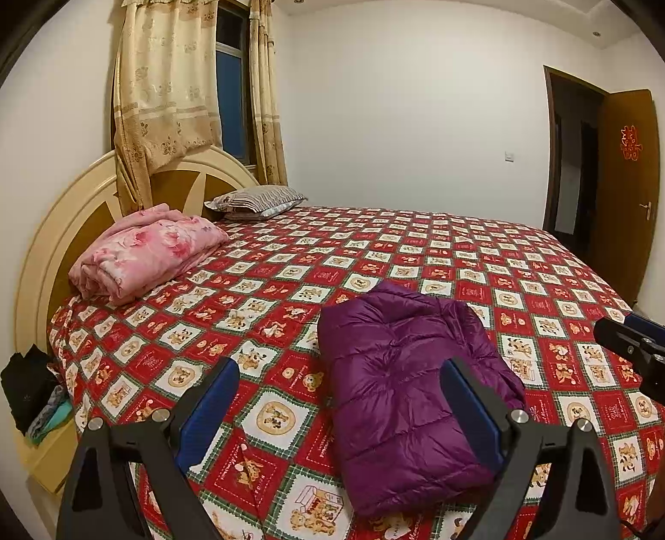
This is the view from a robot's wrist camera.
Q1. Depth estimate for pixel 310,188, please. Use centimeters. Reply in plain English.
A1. Pixel 310,188 sits 218.5 cm from the camera.

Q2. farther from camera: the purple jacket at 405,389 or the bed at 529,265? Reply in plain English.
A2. Checking the purple jacket at 405,389 against the bed at 529,265, the farther from the camera turns out to be the bed.

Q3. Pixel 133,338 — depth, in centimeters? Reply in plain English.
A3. The z-distance from the camera to pixel 133,338 is 45.3 cm.

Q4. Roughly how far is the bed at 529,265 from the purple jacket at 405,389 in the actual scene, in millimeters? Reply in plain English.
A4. distance from the bed at 529,265 to the purple jacket at 405,389 is roughly 793 mm

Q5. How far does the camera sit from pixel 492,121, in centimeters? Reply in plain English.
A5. Measured from the camera, pixel 492,121 is 163.2 cm away.

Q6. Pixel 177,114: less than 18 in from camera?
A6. no

